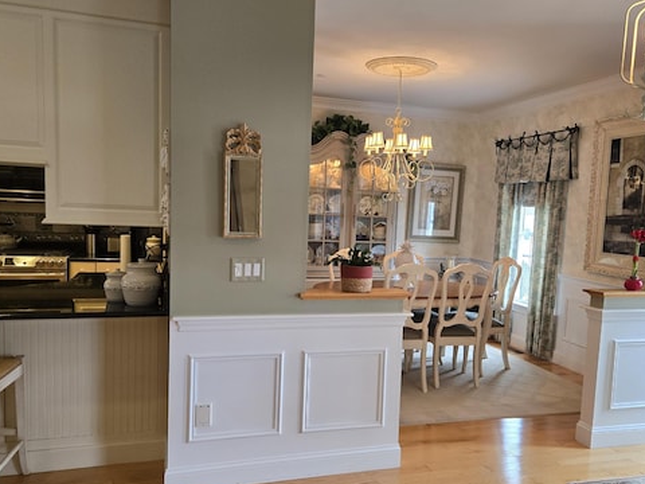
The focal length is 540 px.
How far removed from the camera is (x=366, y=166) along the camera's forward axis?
6090mm

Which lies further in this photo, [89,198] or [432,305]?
[432,305]

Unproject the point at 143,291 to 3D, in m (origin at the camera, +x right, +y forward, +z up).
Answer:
(-0.98, 3.02, -0.27)

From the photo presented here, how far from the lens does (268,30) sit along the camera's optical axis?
277cm

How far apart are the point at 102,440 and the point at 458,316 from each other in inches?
116

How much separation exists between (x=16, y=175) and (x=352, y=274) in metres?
3.84

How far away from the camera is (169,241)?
272 centimetres

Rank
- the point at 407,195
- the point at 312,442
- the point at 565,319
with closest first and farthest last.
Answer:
the point at 312,442, the point at 565,319, the point at 407,195

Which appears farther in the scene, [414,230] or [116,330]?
[414,230]

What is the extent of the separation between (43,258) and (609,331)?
15.9ft

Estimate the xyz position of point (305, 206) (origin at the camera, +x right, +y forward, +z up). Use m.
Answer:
(-0.09, 2.88, 0.19)

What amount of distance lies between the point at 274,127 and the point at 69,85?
3.67ft

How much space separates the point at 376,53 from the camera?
4307 millimetres

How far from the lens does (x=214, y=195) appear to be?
2743 mm

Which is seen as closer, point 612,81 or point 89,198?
point 89,198

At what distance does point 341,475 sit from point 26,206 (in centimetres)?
435

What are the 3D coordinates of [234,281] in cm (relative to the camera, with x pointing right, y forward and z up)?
(-45, 280, -21)

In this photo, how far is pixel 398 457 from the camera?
3.11 meters

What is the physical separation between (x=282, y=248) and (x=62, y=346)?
51.7 inches

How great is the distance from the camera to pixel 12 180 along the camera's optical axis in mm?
5234

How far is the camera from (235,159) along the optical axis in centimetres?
272

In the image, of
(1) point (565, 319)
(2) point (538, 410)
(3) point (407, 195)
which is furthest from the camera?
(3) point (407, 195)

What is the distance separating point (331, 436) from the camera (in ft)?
9.81
